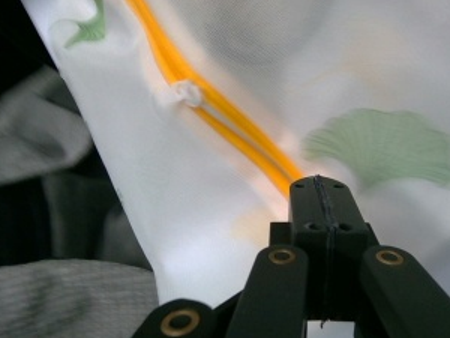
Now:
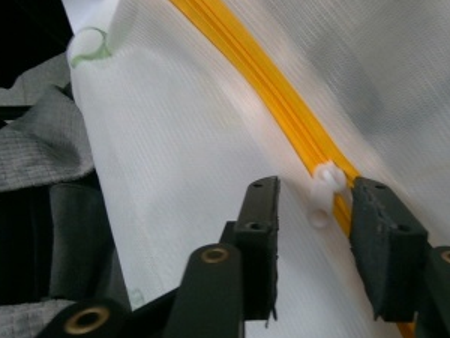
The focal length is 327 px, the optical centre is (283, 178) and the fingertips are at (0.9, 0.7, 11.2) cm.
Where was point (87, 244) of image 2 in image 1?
[82, 217]
